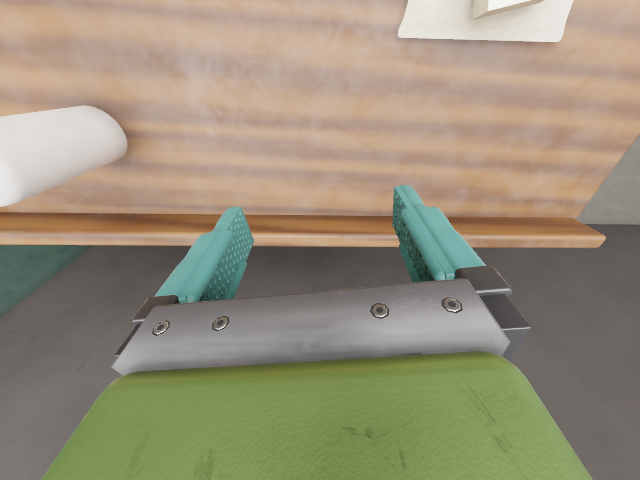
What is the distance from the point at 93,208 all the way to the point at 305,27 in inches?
19.41

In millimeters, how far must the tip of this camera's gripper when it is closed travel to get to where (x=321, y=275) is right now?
884

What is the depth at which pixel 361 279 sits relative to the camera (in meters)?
1.00

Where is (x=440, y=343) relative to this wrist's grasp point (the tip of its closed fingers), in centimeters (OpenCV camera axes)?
(2.8, 3.9, -10.1)

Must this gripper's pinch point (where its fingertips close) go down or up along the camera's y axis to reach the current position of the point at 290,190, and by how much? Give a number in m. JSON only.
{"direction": "up", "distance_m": 0.076}

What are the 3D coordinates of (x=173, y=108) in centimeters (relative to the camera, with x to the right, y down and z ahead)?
(-22.3, -20.1, 35.7)

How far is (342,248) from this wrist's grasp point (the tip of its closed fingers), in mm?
1037

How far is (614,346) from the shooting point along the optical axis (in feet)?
2.54

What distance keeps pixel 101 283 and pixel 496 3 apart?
53.79 inches

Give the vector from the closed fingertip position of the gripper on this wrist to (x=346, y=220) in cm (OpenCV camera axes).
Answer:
(5.2, -2.2, 30.1)

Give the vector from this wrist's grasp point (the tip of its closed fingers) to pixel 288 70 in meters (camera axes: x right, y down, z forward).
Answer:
(-0.044, -0.225, 0.179)

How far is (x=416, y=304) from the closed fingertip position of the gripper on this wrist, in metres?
0.10

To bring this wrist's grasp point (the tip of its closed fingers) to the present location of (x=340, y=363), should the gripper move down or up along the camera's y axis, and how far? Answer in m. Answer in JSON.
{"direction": "down", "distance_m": 0.043}

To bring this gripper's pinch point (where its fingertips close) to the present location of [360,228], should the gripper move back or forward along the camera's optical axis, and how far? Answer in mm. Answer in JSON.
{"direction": "forward", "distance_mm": 278}

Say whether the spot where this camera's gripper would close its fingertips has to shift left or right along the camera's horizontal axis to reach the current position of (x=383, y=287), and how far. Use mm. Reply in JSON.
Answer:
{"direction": "right", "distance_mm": 19}

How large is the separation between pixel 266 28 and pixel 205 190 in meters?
0.27

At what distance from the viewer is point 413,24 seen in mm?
301

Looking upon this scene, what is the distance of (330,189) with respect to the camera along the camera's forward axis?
43.7 centimetres

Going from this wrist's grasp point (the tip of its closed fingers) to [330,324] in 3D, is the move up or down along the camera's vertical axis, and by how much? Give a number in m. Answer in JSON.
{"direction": "down", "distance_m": 0.037}

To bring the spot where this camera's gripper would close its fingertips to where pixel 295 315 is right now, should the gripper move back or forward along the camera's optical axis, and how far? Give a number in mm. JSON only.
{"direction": "back", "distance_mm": 90}
